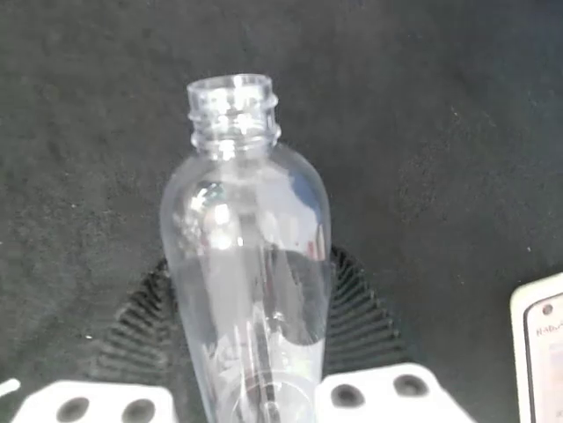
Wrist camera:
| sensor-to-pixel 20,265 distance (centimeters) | 14.9 |
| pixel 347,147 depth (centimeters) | 15.6 |
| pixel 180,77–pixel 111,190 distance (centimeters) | 4.8 |
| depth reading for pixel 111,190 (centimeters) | 14.7 |
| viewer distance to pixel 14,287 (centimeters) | 15.0 |
